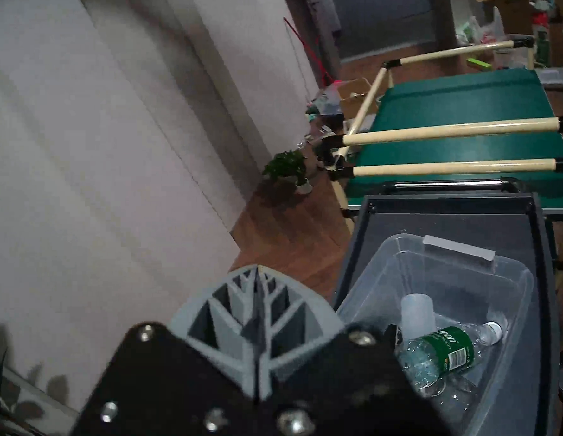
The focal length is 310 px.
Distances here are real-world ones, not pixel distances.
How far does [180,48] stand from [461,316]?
2420mm

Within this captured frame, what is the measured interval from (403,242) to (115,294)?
1.62 m

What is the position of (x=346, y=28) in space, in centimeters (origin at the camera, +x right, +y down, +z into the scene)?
(123.4, -345.6, 523.0)

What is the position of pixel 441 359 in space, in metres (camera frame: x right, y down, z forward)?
(0.201, 0.180, 0.380)

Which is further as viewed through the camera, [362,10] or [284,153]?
[362,10]

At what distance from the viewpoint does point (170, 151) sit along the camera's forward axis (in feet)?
5.76

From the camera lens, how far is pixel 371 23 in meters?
5.00

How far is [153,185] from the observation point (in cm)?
168.0

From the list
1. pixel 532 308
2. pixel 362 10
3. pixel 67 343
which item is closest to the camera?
pixel 532 308

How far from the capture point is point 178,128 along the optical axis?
207.9 cm

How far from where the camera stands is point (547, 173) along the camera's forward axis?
0.68m

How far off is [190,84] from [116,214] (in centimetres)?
123.4

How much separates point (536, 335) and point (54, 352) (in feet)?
5.89

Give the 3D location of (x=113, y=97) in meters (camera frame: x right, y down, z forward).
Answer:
(-0.861, -0.612, 1.439)

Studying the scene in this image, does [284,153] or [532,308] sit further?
[284,153]

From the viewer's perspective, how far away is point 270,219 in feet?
8.02

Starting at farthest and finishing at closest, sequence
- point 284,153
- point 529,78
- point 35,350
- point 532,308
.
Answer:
point 284,153 → point 35,350 → point 529,78 → point 532,308

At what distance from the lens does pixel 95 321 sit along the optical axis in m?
1.52

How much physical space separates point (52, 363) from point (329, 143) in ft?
5.30

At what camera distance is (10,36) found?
3.236 feet

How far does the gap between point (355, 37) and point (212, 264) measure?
516.0cm

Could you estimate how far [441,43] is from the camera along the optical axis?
397.3 centimetres

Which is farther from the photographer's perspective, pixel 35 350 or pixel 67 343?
pixel 67 343
